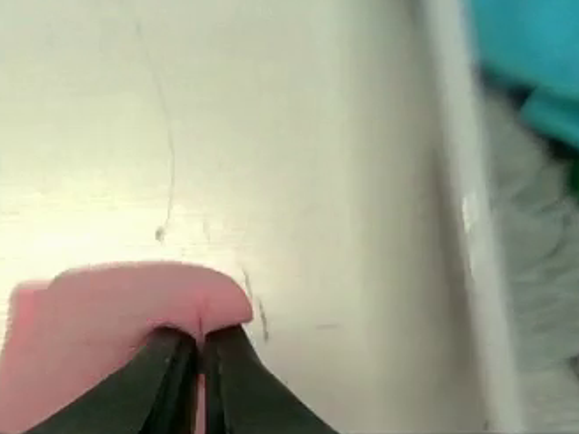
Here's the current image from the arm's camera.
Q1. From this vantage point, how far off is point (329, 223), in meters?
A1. 0.368 m

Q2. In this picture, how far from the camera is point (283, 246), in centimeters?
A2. 36.1 cm

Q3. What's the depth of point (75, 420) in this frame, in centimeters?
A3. 8.2 cm

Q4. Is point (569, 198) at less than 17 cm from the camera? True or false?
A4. False

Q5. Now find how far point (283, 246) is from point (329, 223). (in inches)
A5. 1.1 in

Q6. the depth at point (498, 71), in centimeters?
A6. 34.0 cm

